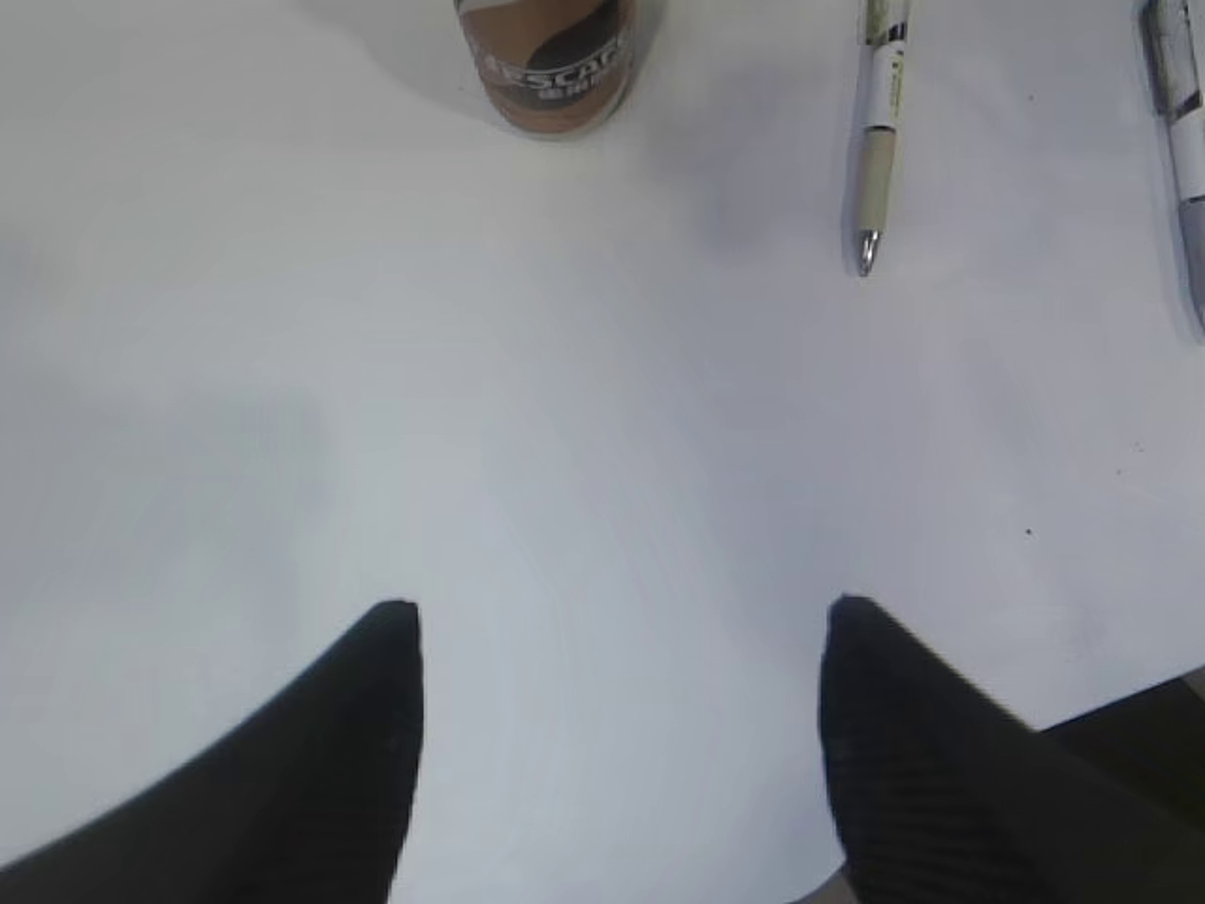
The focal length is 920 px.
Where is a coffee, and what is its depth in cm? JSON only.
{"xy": [554, 57], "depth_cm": 28.5}
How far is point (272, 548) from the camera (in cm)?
35.0
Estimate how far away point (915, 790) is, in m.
0.09
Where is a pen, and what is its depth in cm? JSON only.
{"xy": [872, 202], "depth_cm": 34.6}
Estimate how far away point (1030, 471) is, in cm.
34.8
